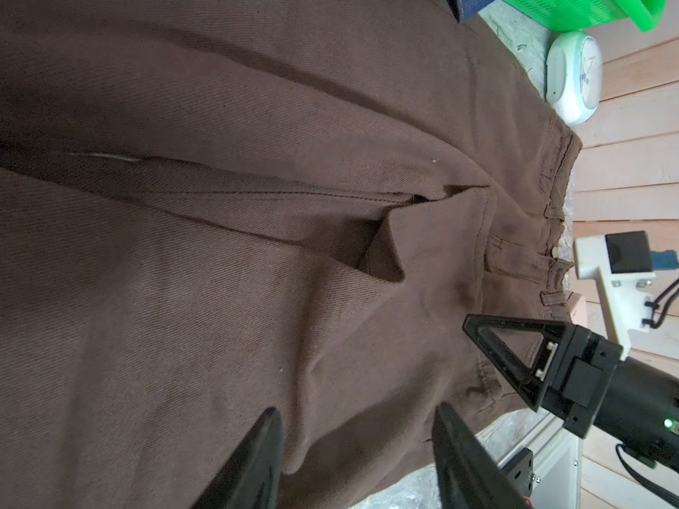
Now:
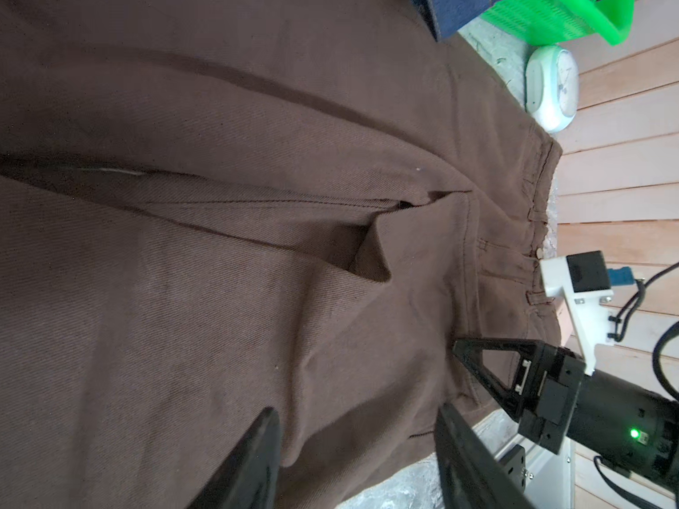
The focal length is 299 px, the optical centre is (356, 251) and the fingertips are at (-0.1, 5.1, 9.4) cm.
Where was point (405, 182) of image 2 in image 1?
[420, 175]
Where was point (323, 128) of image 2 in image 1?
[334, 114]
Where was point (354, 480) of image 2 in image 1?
[361, 489]
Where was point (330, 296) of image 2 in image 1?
[340, 296]
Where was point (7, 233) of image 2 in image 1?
out of view
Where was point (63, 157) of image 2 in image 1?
[47, 139]
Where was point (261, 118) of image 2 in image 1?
[267, 100]
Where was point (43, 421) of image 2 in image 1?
[27, 430]
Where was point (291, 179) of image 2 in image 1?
[300, 169]
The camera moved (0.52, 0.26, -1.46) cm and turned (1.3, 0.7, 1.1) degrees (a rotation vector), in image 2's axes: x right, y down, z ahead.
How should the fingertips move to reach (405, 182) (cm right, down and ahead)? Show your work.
In image 1: (420, 175)
Lens distortion: small
Corrected for the turn = (420, 175) rotated by (-1.3, -0.7, -1.1) degrees = (414, 181)
Disparity in x = 414 - 405 = 9 px, too small to triangulate
Estimated depth ≈ 24.2 cm
Right of the camera ≈ 4.0 cm
Down from the camera ≈ -5.2 cm
Offset = (right, down, depth) - fingertips = (4.0, -5.2, 24.2) - (-0.1, 5.1, 9.4) = (4.1, -10.3, 14.8) cm
Between the fingers? no
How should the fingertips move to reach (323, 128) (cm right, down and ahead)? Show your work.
In image 1: (334, 114)
Lens distortion: small
Corrected for the turn = (334, 114) rotated by (-1.3, -0.7, -1.1) degrees = (328, 122)
Disparity in y = 122 - 128 = -6 px, too small to triangulate
Estimated depth ≈ 18.2 cm
Right of the camera ≈ -2.0 cm
Down from the camera ≈ -7.0 cm
Offset = (right, down, depth) - fingertips = (-2.0, -7.0, 18.2) - (-0.1, 5.1, 9.4) = (-1.9, -12.1, 8.8) cm
Between the fingers? no
